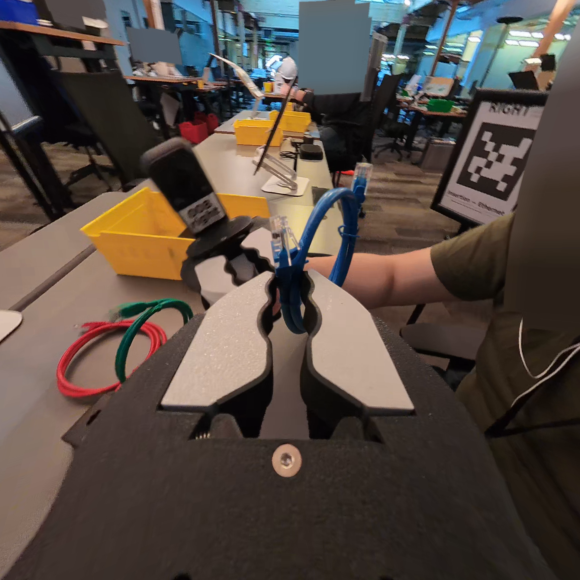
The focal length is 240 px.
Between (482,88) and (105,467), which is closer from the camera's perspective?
(105,467)

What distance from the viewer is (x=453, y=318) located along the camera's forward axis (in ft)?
4.900

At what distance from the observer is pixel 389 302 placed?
438 millimetres

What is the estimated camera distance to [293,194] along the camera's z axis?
933 mm

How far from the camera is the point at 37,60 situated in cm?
176.6

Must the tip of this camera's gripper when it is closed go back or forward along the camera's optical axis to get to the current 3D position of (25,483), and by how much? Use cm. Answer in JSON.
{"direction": "forward", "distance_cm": 9.2}

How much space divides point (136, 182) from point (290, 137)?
1082 millimetres

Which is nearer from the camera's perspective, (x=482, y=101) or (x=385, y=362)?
(x=385, y=362)

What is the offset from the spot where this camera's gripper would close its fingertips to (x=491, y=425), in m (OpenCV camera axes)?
(0.273, 0.191, 0.185)

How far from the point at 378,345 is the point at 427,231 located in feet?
8.505

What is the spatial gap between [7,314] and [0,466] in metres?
0.248

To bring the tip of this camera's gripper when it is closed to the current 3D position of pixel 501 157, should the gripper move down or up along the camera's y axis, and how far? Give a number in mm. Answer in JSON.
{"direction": "up", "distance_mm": 321}

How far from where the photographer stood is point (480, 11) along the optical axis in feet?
15.394

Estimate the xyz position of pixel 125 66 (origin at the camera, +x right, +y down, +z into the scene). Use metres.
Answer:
(-2.638, -3.576, 3.896)

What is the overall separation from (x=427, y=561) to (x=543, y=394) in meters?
0.358

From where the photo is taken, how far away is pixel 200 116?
171.99 inches

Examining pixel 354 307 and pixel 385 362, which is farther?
pixel 354 307

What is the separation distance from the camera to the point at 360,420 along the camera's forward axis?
6.2 centimetres

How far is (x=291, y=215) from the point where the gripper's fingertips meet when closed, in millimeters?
628

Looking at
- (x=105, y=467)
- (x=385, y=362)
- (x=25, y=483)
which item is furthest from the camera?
(x=25, y=483)

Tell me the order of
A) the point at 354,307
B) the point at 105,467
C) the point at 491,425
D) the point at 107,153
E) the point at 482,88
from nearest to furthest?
the point at 105,467 → the point at 354,307 → the point at 491,425 → the point at 482,88 → the point at 107,153

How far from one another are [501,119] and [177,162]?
77.5 cm

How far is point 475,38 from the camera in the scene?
15.495 feet

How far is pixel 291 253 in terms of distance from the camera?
0.426 feet

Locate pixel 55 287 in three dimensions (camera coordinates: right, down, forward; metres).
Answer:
(-0.425, -0.005, 0.441)

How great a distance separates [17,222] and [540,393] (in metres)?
3.068

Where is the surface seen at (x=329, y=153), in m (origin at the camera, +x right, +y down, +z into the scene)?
(0.322, -1.128, 2.003)
